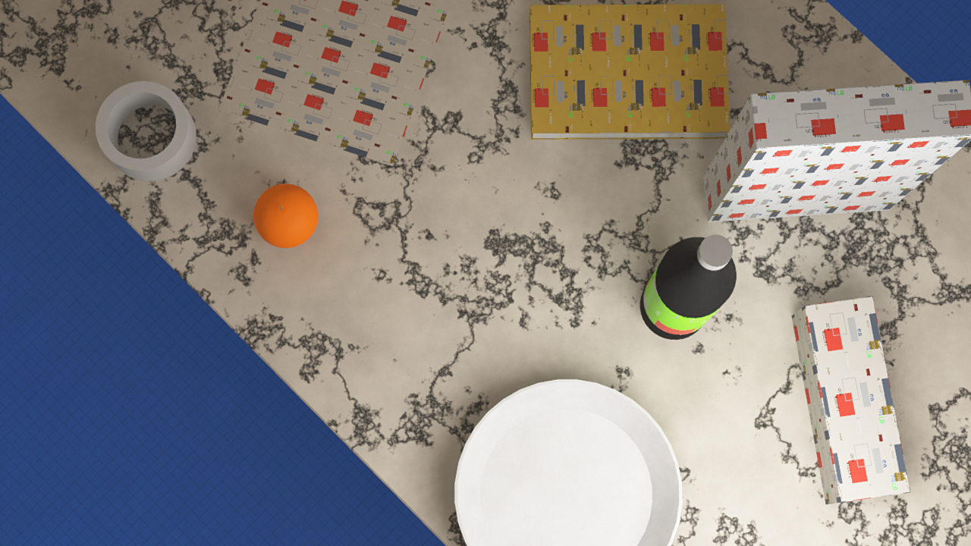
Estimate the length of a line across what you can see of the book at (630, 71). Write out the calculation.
Physical span ≈ 22.1 cm
Edges: (530, 72), (727, 71)
Span in pixels = √((727 − 530)² + (72 − 71)²) = 197 px
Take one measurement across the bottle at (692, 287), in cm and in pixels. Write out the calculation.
Physical span ≈ 7.2 cm
Edges: (662, 259), (716, 310)
Span in pixels = √((716 − 662)² + (310 − 259)²) = 74 px
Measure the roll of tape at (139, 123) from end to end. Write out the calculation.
Physical span ≈ 11.1 cm
Edges: (110, 94), (182, 166)
Span in pixels = √((182 − 110)² + (166 − 94)²) = 102 px
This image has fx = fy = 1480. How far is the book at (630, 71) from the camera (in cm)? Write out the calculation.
Depth = focal length × physical span ÷ span in pixels = 1480 × 22.1 ÷ 197 = 166.0 cm
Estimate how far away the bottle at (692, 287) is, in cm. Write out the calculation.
Depth = focal length × physical span ÷ span in pixels = 1480 × 7.2 ÷ 74 = 144.0 cm
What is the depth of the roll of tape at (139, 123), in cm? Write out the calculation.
Depth = focal length × physical span ÷ span in pixels = 1480 × 11.1 ÷ 102 = 161.1 cm
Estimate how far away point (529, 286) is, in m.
1.64
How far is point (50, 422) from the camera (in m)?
2.31
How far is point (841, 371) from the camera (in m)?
1.55
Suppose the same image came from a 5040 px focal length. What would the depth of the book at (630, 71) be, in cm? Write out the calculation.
Depth = focal length × physical span ÷ span in pixels = 5040 × 22.1 ÷ 197 = 565.4 cm
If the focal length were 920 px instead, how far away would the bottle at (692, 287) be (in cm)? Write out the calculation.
Depth = focal length × physical span ÷ span in pixels = 920 × 7.2 ÷ 74 = 89.5 cm
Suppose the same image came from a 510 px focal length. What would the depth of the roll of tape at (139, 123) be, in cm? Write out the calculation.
Depth = focal length × physical span ÷ span in pixels = 510 × 11.1 ÷ 102 = 55.5 cm
